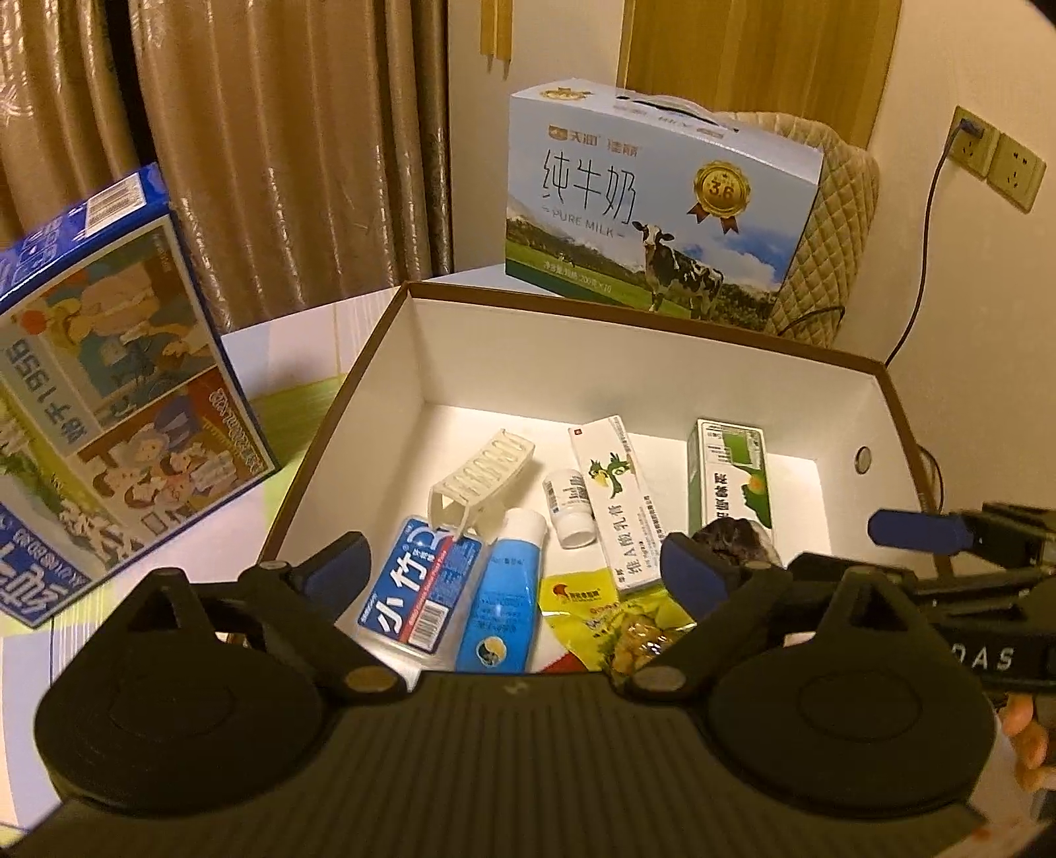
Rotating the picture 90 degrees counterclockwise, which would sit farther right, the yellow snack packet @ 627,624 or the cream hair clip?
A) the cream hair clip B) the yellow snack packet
B
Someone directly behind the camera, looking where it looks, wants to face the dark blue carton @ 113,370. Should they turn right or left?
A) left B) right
A
